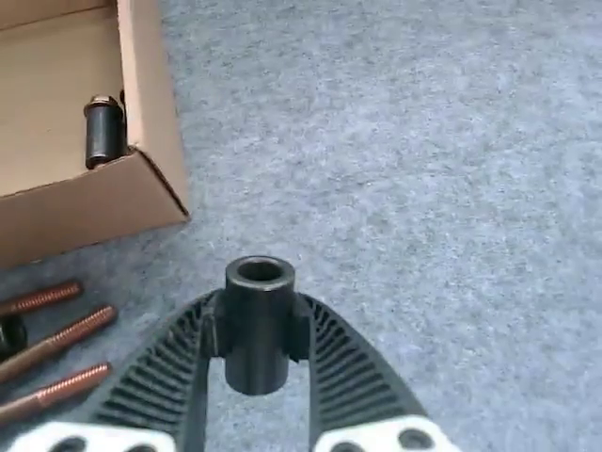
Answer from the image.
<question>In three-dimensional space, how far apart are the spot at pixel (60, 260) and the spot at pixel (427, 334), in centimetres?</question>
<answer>17.6 cm</answer>
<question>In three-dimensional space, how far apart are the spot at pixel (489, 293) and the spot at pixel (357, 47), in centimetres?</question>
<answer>15.7 cm</answer>
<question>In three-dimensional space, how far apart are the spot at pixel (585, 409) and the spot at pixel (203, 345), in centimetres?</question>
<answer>15.6 cm</answer>
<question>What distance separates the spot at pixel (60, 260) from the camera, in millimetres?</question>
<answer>208 mm</answer>
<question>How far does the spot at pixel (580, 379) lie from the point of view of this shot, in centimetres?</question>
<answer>17.2 cm</answer>
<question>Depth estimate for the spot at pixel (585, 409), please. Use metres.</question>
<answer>0.167 m</answer>
